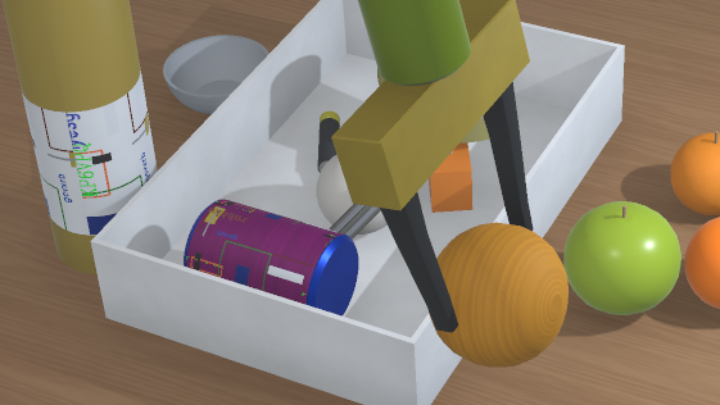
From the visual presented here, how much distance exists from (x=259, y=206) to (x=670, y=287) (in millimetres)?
338

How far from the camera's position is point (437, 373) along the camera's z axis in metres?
1.235

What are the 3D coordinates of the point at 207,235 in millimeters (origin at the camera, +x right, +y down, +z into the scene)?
(-110, 24, 1286)

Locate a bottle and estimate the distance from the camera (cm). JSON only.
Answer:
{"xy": [78, 82], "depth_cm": 125.6}

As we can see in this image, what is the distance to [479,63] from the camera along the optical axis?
3.150 feet

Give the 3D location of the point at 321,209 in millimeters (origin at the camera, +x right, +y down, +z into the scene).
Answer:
(-29, 5, 1365)

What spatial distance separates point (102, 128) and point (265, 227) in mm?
138

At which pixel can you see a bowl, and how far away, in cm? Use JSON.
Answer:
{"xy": [211, 69], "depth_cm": 155.7}

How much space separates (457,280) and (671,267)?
314 mm

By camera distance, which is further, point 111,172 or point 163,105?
point 163,105

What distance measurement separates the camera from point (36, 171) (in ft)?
4.843

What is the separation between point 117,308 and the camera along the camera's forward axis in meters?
1.316

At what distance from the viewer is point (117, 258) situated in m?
1.279

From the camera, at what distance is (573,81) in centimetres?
147.6

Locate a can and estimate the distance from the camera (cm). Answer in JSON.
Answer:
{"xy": [274, 255], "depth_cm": 126.4}

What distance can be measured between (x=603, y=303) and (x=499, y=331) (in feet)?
0.962

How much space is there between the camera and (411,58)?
0.916 metres

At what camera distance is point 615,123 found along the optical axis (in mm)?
1468

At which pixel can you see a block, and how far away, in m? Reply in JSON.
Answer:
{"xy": [452, 182], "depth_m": 1.381}
